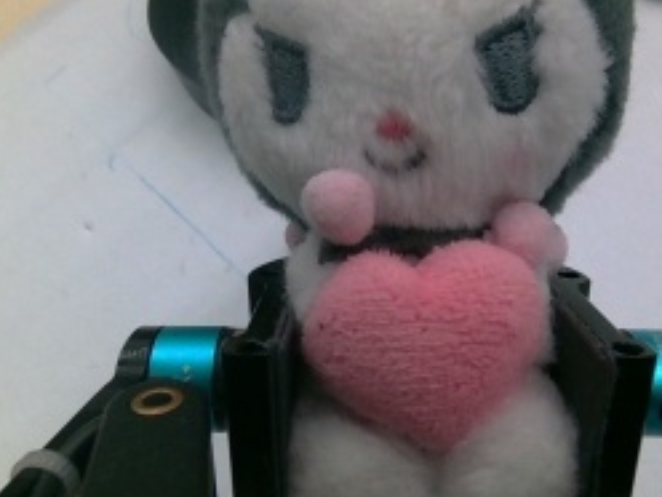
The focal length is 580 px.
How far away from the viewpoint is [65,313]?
253mm

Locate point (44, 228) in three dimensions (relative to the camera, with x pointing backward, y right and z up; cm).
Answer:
(-27.3, -13.2, 0.9)

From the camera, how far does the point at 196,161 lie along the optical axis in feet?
0.894

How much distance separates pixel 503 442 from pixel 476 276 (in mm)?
21

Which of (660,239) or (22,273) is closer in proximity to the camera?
(660,239)

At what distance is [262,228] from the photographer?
252mm

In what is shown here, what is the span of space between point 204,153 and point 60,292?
0.290 feet

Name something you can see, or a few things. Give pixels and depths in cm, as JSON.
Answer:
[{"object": "small plush toy", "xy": [412, 247], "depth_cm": 8.1}]

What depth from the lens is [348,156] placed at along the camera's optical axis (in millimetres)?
78

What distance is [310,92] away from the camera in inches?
3.06

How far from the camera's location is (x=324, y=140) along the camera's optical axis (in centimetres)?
7.9

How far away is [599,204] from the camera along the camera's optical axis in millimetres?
231

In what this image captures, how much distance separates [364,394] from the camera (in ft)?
0.240

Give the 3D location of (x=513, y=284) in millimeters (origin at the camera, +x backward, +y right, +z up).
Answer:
(-74, 24, -5)

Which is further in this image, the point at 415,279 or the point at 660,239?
the point at 660,239

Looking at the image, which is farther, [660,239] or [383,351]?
[660,239]

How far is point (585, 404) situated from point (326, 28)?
0.060 metres

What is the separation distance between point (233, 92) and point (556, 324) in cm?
5.7
